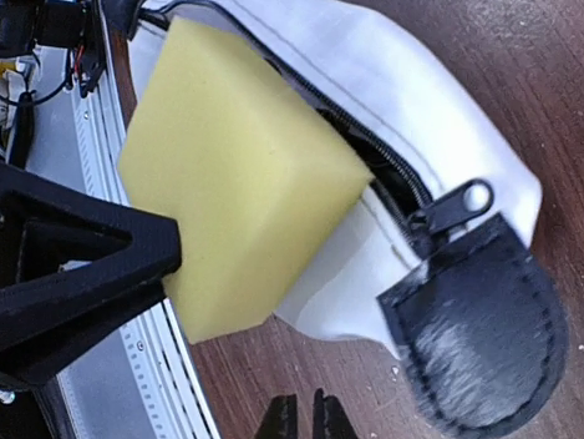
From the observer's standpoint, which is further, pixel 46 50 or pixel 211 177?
pixel 46 50

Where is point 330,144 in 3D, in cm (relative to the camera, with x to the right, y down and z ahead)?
(0.9, -1.8, 10.0)

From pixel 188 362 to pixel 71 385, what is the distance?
0.459 meters

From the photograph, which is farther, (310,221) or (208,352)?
(208,352)

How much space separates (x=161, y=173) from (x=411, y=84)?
85 mm

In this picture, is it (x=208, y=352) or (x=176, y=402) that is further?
(x=176, y=402)

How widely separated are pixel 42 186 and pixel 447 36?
6.76 inches

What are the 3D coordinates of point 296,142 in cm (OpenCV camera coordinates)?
(0.1, -1.8, 9.7)

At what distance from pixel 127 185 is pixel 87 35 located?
0.400 m

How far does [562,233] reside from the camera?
13.9cm

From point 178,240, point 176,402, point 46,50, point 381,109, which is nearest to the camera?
point 381,109

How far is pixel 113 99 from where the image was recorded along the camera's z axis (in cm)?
40.8

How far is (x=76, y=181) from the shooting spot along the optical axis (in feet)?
1.647

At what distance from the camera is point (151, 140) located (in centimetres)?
14.0

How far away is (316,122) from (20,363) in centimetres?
12.7

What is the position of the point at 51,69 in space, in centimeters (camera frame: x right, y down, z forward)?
(-41.2, -24.8, 60.9)

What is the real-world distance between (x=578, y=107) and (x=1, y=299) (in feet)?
0.671

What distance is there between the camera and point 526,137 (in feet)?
0.479

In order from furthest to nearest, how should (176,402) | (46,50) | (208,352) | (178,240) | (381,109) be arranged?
(46,50), (176,402), (208,352), (178,240), (381,109)

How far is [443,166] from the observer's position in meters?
0.088

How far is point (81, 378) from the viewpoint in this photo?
57.1cm

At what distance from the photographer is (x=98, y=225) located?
127mm

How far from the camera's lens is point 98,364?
495mm
